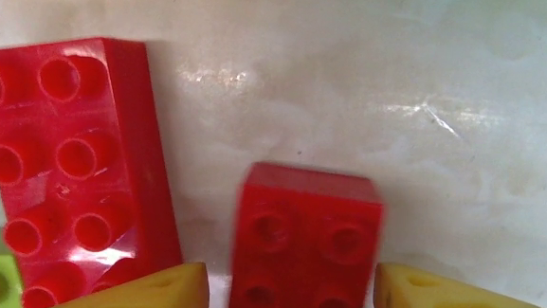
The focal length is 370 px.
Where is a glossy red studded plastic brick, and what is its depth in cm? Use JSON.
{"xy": [306, 260], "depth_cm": 8.0}
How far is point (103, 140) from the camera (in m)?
0.080
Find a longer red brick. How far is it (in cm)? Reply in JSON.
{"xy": [76, 165], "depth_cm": 8.1}
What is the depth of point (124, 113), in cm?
8.1
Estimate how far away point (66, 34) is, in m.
0.094
